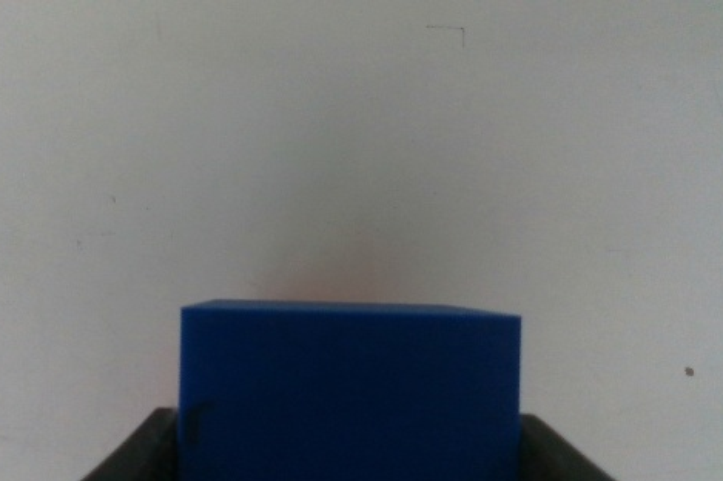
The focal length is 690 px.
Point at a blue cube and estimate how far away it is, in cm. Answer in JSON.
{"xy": [350, 421], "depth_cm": 9.9}
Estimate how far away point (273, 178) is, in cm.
25.6
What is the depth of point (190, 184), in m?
0.252
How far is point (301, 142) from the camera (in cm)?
25.9
